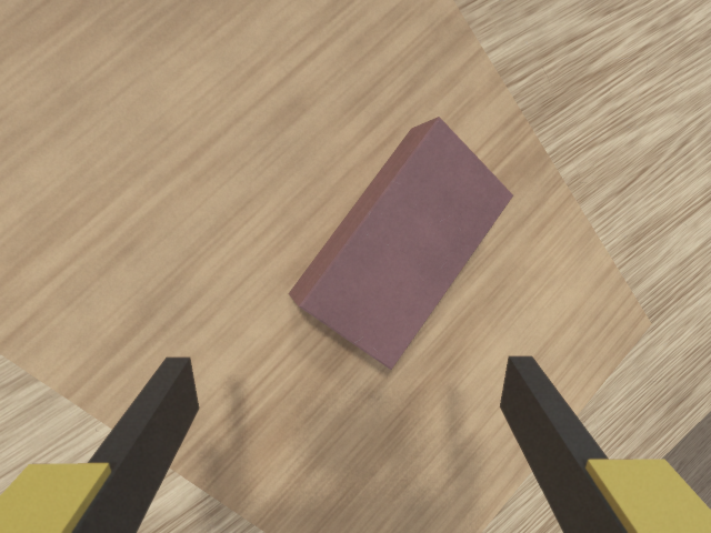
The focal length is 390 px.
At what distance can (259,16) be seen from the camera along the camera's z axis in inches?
7.27

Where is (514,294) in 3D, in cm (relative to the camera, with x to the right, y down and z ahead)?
(10.4, 1.8, 25.5)

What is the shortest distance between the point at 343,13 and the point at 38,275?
18.7cm

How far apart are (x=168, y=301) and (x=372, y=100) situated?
14.5 centimetres

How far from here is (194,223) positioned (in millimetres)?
188

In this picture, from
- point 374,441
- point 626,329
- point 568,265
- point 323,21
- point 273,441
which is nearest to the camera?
point 323,21

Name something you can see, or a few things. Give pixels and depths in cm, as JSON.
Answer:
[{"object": "block", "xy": [402, 242], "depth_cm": 19.0}]

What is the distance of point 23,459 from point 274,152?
18.2 centimetres

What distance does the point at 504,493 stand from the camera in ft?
0.905

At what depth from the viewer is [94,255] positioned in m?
0.176

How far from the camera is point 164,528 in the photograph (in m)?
0.203

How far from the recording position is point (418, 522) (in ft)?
0.835

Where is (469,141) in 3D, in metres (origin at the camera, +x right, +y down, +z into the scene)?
(0.066, -0.073, 0.230)

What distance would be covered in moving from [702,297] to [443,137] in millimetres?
284

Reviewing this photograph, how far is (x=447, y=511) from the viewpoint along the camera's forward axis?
0.261 metres

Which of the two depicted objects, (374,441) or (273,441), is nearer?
(273,441)

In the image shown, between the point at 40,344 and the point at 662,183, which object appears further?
the point at 662,183

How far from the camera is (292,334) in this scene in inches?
8.29
